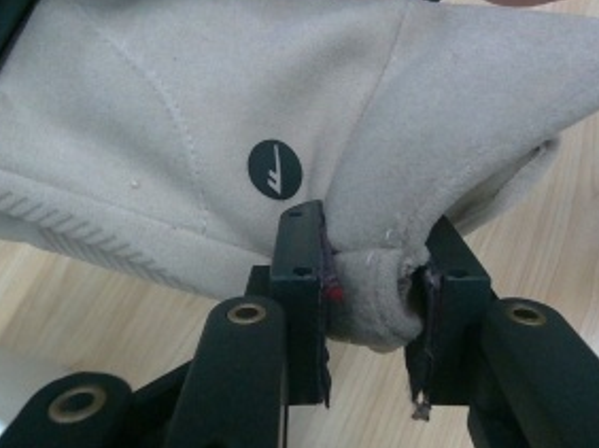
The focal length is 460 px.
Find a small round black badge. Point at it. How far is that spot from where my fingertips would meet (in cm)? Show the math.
Where the fingertips would meet: pixel (355, 258), depth ≈ 11.4 cm
Small round black badge: pixel (275, 164), depth ≈ 11.0 cm
Forward = object depth - fingertip depth = 11.0 - 11.4 = -0.4 cm
Right of the fingertips ≈ -1.9 cm
Down from the fingertips ≈ -2.2 cm
Total distance = √(forward² + right² + down²) = √((-0.4)² + (-1.9)² + (-2.2)²) = 2.9 cm
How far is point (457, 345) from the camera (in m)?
0.079
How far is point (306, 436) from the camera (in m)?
0.267
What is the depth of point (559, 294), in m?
0.270
